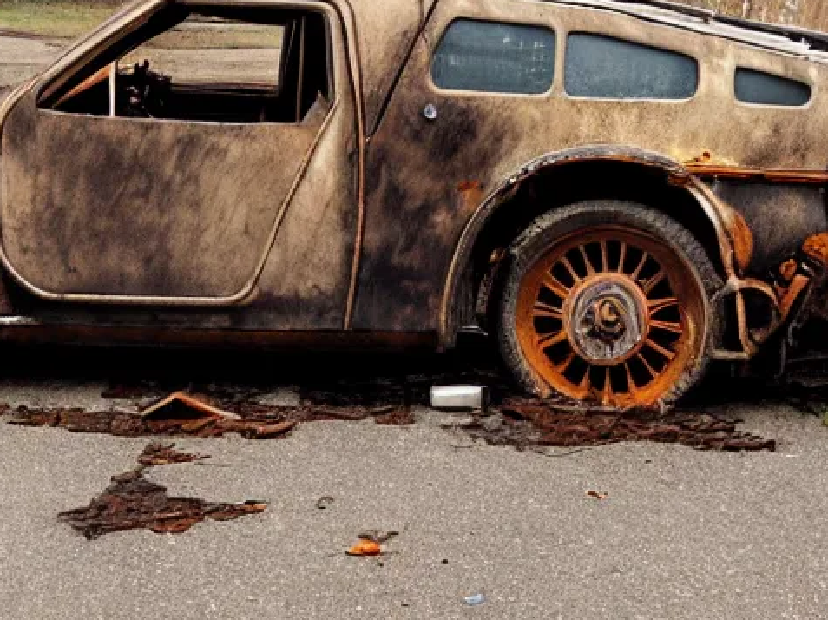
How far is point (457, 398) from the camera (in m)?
5.41
